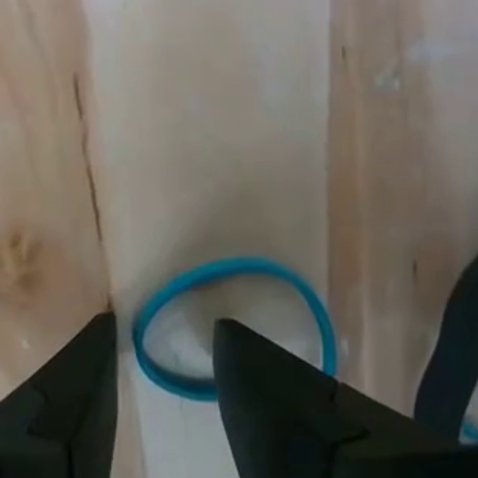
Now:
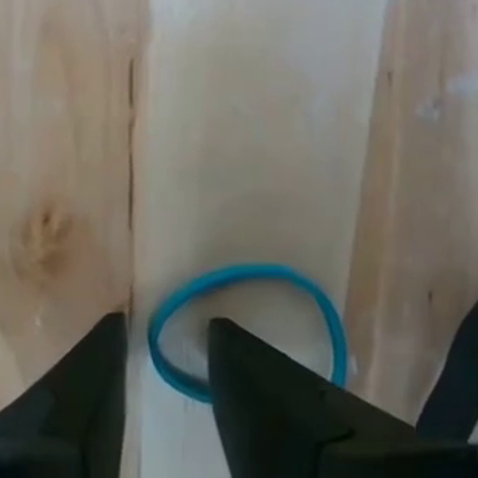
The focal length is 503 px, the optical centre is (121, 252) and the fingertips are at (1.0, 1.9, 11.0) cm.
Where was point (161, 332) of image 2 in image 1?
[145, 335]
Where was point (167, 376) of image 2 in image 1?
[155, 377]
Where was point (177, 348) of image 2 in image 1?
[164, 349]
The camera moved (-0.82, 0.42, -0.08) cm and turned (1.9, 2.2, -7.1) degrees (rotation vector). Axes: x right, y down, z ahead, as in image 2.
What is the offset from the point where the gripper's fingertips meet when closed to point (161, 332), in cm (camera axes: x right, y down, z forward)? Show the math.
In image 1: (145, 335)
Lens distortion: small
Corrected for the turn = (145, 335) rotated by (-1.9, -2.2, 7.1) degrees = (114, 353)
Parallax in x = 114 - 161 = -47 px
Pixels from centre = 114 - 121 = -7 px
Depth = (focal length * move right - pixels from centre * move ahead) / parallax = (503 * (-0.82) - (-7) * (-0.08)) / (-47) = (-412.46 - 0.56) / (-47) = -413.02 / (-47) = 8.8 cm
Right of the camera = (x - centre x) * depth / focal length = (161 - 121) * 8.8 / 503 = 0.7 cm
Down from the camera = (y - centre y) * depth / focal length = (332 - 252) * 8.8 / 503 = 1.4 cm
Offset = (right, down, depth) - fingertips = (0.7, 1.4, 8.8) - (1.0, 1.9, 11.0) = (-0.3, -0.5, -2.2) cm
Between the fingers? maybe
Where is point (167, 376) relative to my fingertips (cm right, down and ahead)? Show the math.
In image 1: (155, 377)
Lens distortion: small
Corrected for the turn = (155, 377) rotated by (-1.9, -2.2, 7.1) degrees = (119, 397)
Parallax in x = 119 - 167 = -48 px
Pixels from centre = 119 - 121 = -2 px
Depth = (focal length * move right - pixels from centre * move ahead) / parallax = (503 * (-0.82) - (-2) * (-0.08)) / (-48) = (-412.46 - 0.16) / (-48) = -412.62 / (-48) = 8.6 cm
Right of the camera = (x - centre x) * depth / focal length = (167 - 121) * 8.6 / 503 = 0.8 cm
Down from the camera = (y - centre y) * depth / focal length = (376 - 252) * 8.6 / 503 = 2.1 cm
Offset = (right, down, depth) - fingertips = (0.8, 2.1, 8.6) - (1.0, 1.9, 11.0) = (-0.2, 0.2, -2.4) cm
Between the fingers? yes
